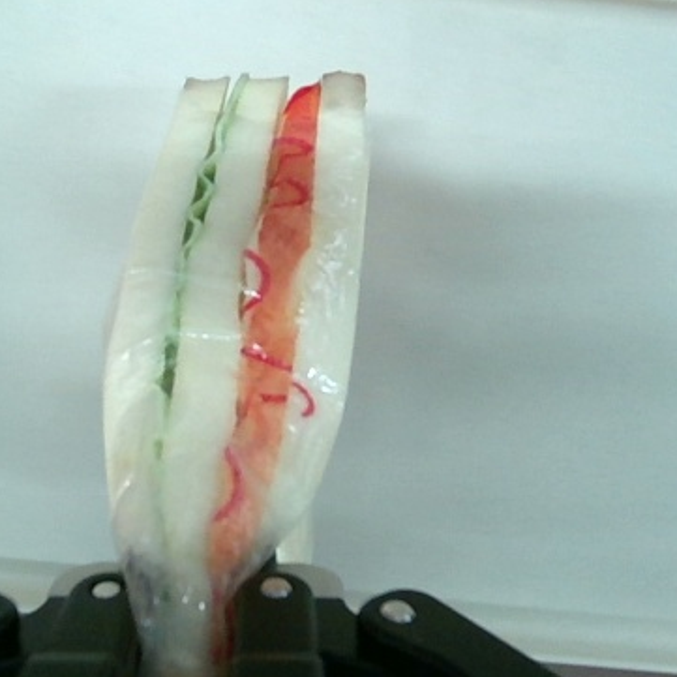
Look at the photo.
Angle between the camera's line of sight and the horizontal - 68 degrees
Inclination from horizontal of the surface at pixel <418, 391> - 1 degree
